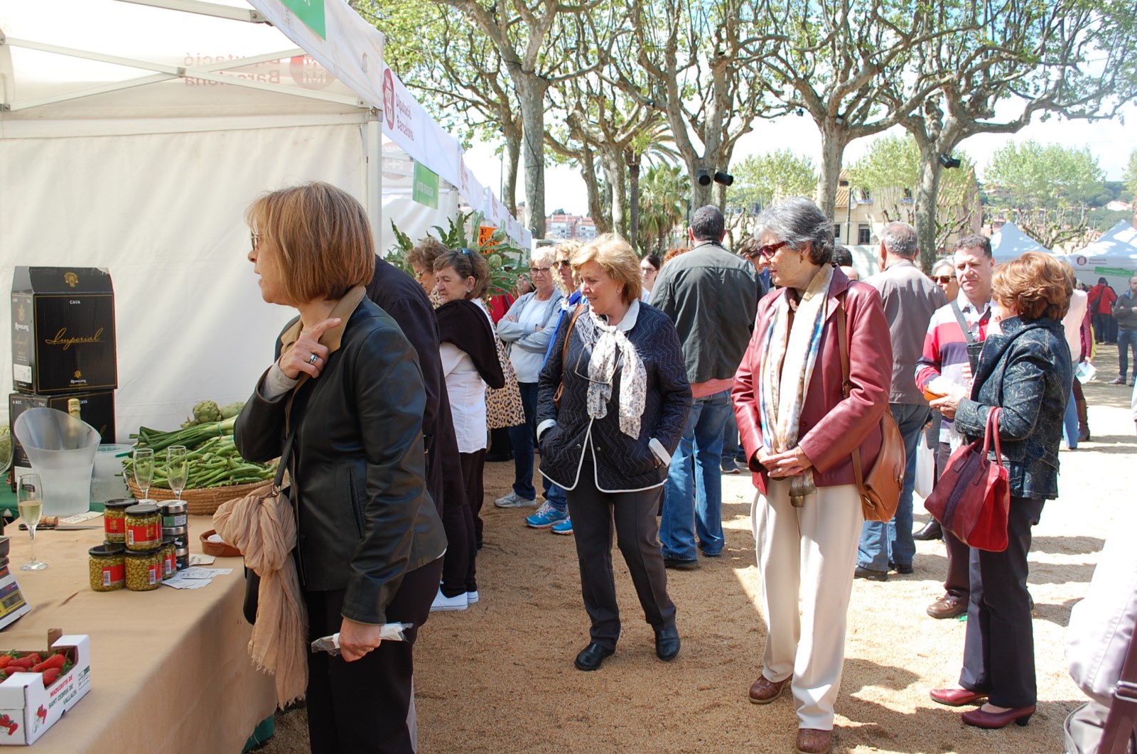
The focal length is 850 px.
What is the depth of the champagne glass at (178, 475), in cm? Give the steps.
Edge pixels: (177, 445), (177, 499)
Actual size ≈ 17.8 cm
Size in the image = 499 − 445 = 54 px
Distance = focal length × actual size ÷ size in the image = 850 × 17.8 ÷ 54 = 280.2 cm
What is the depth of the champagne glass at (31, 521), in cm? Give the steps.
Edge pixels: (29, 473), (33, 571)
Actual size ≈ 29.2 cm
Size in the image = √((33 − 29)² + (571 − 473)²) = 98 px
Distance = focal length × actual size ÷ size in the image = 850 × 29.2 ÷ 98 = 253.3 cm
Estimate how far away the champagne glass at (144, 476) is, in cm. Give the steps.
Edge pixels: (143, 448), (143, 499)
Actual size ≈ 16.8 cm
Size in the image = 499 − 448 = 51 px
Distance = focal length × actual size ÷ size in the image = 850 × 16.8 ÷ 51 = 280.0 cm
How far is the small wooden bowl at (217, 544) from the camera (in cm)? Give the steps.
Edge pixels: (205, 530), (238, 556)
Actual size ≈ 13.8 cm
Size in the image = √((238 − 205)² + (556 − 530)²) = 42 px
Distance = focal length × actual size ÷ size in the image = 850 × 13.8 ÷ 42 = 279.3 cm
